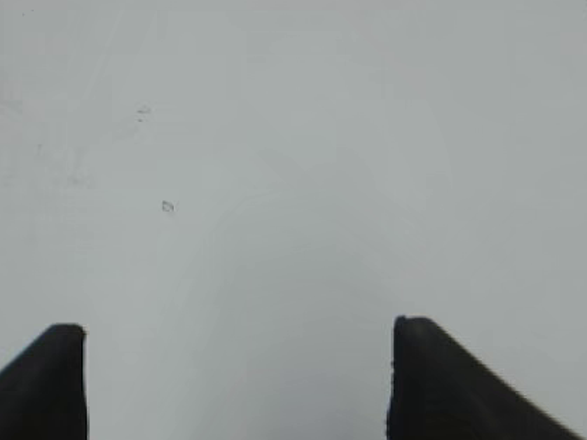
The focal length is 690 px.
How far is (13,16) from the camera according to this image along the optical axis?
19.60 inches

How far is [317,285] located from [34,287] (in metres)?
0.156

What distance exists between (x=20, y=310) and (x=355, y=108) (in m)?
0.255

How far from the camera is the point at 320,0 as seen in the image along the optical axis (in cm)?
54.7

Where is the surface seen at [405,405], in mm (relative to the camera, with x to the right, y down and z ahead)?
(18, 30, 113)

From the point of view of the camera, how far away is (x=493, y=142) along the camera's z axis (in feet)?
1.552

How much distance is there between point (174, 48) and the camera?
1.628 ft

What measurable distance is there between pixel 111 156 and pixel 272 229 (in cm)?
11.4

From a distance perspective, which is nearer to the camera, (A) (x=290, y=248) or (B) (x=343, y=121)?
(A) (x=290, y=248)

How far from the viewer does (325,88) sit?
487 mm

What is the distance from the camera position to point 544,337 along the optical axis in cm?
38.6

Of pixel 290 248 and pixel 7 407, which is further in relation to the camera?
pixel 290 248

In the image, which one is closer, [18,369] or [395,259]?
[18,369]

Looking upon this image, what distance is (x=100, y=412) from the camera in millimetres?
330

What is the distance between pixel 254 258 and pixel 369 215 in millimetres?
79

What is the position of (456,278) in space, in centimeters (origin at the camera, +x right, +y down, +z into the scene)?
(9.3, 3.4, 40.3)

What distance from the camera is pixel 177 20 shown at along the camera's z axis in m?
0.515

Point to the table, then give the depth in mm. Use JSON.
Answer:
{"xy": [261, 131], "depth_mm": 456}
